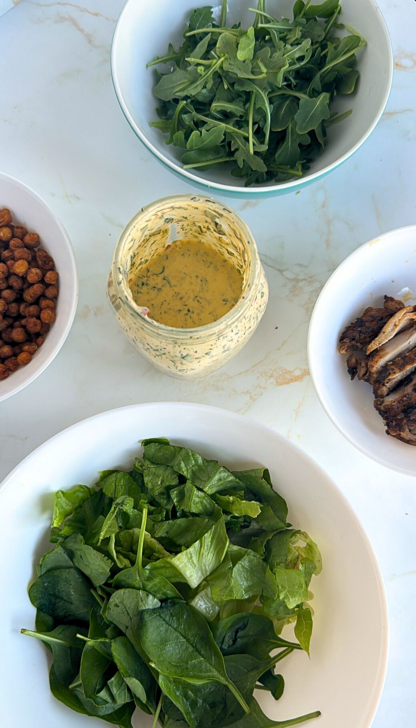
Q1. What distance is the creamy yellow dressing from the camera at? Answer in m. Format: JSON
A1. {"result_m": 0.515}

Q2. How far away from the viewer does the glass jar sit? Answer in m. Format: JSON
A2. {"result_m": 0.513}

Q3. Which is farther from the spot the photo was taken from, the baby spinach leaf at (x=182, y=646) or pixel (x=78, y=353)? Format: JSON
A3. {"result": "pixel (x=78, y=353)"}

Q4. How distant is the jar rim at (x=213, y=324) from the baby spinach leaf at (x=182, y=646)? Answer in m. Format: JSON
A4. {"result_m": 0.171}

